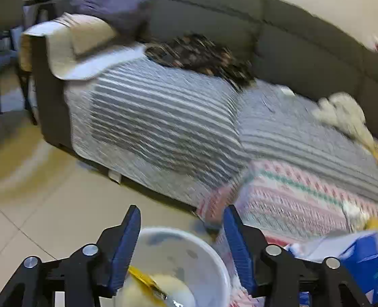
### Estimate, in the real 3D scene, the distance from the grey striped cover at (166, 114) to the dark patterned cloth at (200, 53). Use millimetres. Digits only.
358

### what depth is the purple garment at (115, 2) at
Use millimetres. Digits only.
696

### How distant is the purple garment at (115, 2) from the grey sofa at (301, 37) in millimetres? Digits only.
857

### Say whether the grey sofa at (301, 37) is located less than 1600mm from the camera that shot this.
yes

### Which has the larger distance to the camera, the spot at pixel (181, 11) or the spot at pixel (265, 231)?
spot at pixel (181, 11)

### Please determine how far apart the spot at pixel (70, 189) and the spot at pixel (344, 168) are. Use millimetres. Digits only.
882

